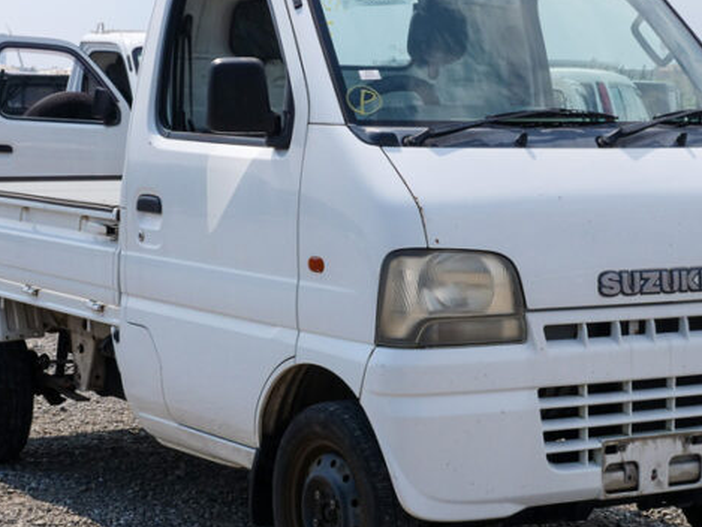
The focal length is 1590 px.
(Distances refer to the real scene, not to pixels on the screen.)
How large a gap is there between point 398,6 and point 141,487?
8.84ft

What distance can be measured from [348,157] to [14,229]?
2.53 m

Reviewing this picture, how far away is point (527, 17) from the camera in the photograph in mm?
5554

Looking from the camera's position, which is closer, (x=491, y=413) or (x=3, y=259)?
(x=491, y=413)

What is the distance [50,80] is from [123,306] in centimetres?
976

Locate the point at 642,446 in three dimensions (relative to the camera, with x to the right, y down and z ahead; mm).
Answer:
(875, 550, 4762)

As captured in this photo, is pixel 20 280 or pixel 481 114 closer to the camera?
pixel 481 114

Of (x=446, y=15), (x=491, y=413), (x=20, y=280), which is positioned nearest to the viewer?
(x=491, y=413)

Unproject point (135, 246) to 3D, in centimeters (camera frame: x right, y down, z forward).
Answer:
(-79, -6, 586)

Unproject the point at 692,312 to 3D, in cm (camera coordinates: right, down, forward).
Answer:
(104, 15, 485)

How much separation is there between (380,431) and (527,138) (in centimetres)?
106

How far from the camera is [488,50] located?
17.7 ft

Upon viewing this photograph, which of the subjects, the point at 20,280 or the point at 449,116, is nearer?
the point at 449,116

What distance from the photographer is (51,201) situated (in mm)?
6526

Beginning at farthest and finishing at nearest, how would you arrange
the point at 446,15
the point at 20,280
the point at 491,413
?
the point at 20,280, the point at 446,15, the point at 491,413

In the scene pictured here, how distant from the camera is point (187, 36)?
589cm

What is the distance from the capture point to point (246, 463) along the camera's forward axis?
542cm

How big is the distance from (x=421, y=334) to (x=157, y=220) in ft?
5.01

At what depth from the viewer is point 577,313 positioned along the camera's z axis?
4691mm

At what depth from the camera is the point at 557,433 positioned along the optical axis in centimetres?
474

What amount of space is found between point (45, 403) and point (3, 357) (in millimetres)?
2021

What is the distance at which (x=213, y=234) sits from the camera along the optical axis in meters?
5.42

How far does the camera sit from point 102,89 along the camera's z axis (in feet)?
42.5
